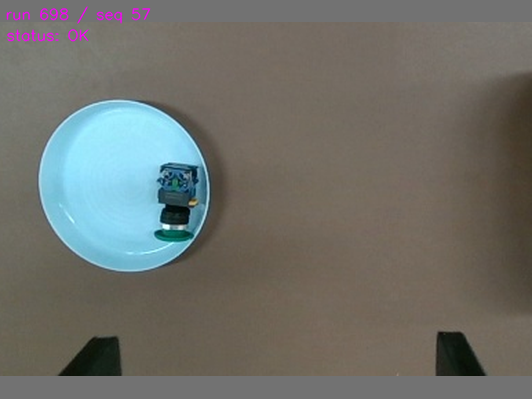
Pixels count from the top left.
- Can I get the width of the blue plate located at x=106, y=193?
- Approximately 18.3 centimetres
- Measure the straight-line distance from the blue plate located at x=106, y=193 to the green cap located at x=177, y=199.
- Approximately 9.5 centimetres
